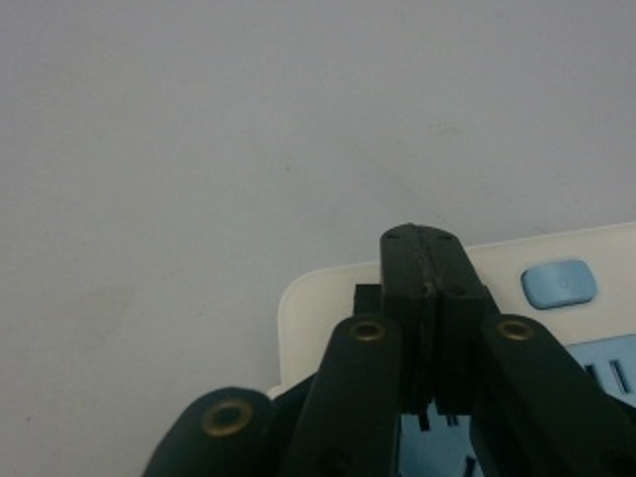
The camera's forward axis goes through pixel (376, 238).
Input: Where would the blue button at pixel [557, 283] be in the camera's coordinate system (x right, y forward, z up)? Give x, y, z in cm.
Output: (4.7, 11.2, -1.2)
